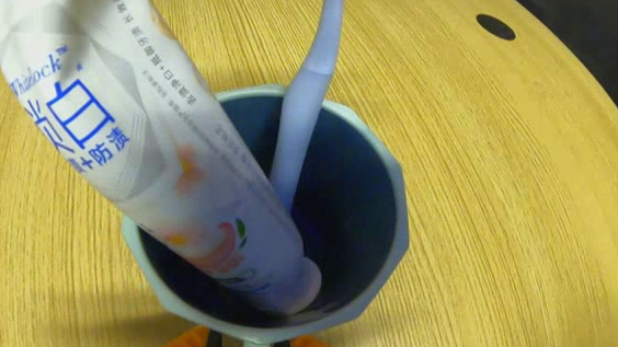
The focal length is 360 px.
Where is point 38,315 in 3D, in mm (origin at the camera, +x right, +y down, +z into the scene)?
(-175, 110, 163)

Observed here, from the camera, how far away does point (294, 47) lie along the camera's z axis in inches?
12.03

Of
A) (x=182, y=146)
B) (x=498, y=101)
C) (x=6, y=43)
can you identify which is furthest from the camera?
(x=498, y=101)

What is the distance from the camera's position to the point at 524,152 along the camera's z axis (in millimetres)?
286

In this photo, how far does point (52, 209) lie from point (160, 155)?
0.710ft

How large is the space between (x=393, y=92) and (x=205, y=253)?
0.847 ft

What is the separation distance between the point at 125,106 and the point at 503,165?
300 millimetres

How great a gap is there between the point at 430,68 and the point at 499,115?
8.6 cm

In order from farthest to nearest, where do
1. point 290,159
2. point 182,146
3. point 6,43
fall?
point 290,159, point 182,146, point 6,43

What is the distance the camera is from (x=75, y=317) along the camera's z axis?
0.555 feet

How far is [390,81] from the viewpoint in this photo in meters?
0.301

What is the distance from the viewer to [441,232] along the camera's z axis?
0.232 m

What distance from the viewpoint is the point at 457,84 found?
0.315 m

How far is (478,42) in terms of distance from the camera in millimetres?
364

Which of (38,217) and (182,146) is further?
(38,217)

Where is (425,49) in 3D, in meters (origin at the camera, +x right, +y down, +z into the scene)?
(0.128, -0.146, 0.336)

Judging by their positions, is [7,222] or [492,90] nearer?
[7,222]

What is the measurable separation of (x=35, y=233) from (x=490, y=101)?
419mm

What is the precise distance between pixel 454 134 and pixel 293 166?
0.218 meters

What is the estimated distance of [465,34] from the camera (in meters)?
0.368

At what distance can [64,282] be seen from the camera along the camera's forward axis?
180 millimetres

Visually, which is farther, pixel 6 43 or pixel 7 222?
pixel 7 222

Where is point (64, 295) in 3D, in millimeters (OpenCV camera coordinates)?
(-157, 93, 176)
